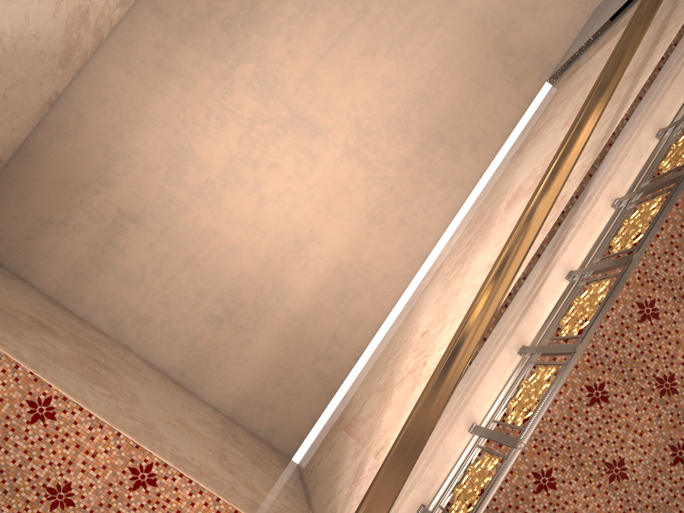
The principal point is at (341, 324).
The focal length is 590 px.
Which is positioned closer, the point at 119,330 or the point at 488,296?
the point at 488,296

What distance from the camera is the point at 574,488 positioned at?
3.07 meters

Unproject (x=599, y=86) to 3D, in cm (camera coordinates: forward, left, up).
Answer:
(325, -142, 131)

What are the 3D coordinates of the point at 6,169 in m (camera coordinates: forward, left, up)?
(5.66, 3.23, 1.49)

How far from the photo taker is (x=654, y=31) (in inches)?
149

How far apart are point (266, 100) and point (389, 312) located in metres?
2.51

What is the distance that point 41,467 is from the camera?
2.75 m

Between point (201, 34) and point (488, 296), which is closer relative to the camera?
point (488, 296)

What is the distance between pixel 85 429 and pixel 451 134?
4900 millimetres

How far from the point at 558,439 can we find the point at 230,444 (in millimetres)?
2404

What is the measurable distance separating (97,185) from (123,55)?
135cm

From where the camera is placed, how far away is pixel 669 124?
9.59ft

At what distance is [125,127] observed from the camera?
5829 mm

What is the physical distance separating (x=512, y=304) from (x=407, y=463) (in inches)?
44.4

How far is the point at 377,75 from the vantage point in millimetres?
6189

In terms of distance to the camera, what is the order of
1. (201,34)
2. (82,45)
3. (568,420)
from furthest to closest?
(201,34) → (82,45) → (568,420)

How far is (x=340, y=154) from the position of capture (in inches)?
240

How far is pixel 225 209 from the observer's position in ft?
19.4

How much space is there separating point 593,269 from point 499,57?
4623 millimetres

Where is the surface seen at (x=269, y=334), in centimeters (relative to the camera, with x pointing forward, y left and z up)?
(588, 72, -11)

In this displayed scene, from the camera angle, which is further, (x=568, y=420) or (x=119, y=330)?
(x=119, y=330)

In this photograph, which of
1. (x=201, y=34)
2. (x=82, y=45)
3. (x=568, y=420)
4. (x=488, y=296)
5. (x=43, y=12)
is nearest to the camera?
(x=488, y=296)

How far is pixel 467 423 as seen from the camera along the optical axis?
109 inches
